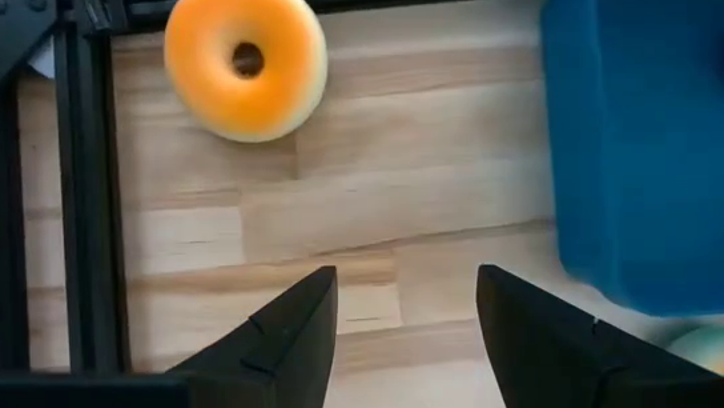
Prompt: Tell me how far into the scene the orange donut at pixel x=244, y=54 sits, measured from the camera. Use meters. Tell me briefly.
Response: About 0.220 meters.

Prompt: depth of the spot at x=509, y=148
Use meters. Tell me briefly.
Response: It's 0.244 meters away.

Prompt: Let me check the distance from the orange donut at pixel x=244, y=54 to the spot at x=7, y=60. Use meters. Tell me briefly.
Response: Roughly 0.130 meters.

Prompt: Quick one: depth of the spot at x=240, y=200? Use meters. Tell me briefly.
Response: About 0.244 meters.

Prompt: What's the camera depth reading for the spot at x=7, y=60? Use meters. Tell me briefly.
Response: 0.232 meters from the camera.

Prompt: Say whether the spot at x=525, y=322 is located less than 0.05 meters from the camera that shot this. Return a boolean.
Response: False

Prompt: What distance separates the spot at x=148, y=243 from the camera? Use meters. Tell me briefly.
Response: Around 0.243 meters.

